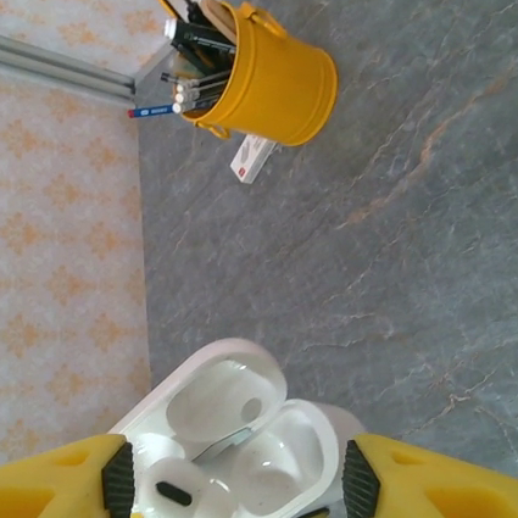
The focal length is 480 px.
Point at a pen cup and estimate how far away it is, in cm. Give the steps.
Position in the image: (278, 96)
Endpoints: (250, 133), (286, 31)
Size in pixels = √((286 - 250)² + (133 - 31)²) = 108 px
Real size ≈ 8.7 cm
Depth = focal length × real size / size in pixels = 480 × 8.7 / 108 = 38.7 cm
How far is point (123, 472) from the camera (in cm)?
8.6
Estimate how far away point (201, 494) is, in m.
0.110
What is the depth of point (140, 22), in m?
0.662
